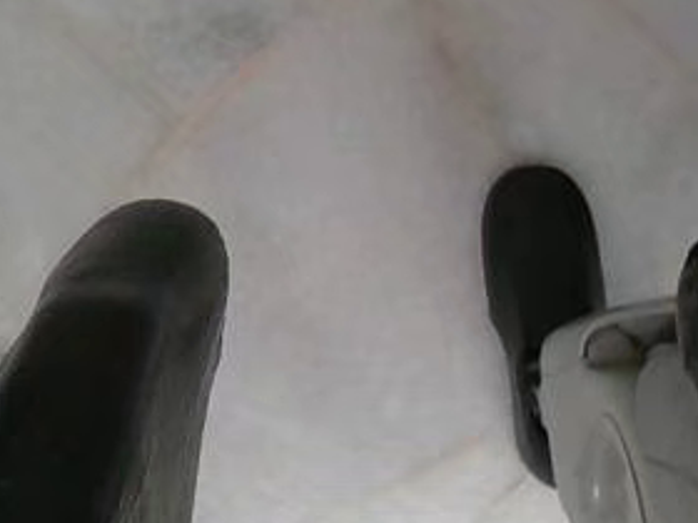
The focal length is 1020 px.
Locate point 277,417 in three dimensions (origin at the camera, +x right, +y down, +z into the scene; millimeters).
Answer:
(-46, 99, 670)

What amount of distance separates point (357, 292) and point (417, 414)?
87 millimetres

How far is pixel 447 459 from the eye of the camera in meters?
0.664

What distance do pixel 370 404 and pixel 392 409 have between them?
0.015 meters

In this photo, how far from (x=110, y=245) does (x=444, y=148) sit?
564mm

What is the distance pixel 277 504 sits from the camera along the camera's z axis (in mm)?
676

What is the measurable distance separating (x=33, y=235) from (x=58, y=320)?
625 millimetres

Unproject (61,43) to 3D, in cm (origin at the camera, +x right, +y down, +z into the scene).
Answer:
(-18.9, -14.3, 65.6)

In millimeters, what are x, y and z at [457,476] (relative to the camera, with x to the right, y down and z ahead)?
(70, 136, 664)

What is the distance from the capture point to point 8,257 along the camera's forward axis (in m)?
0.675

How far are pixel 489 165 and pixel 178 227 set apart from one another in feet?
1.837

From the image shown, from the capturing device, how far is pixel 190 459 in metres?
0.091

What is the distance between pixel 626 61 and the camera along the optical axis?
2.062 feet

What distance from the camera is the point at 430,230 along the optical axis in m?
0.649

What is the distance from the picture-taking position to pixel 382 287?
655 millimetres

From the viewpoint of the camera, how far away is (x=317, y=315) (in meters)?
0.661

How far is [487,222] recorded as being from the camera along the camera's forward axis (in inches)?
25.36
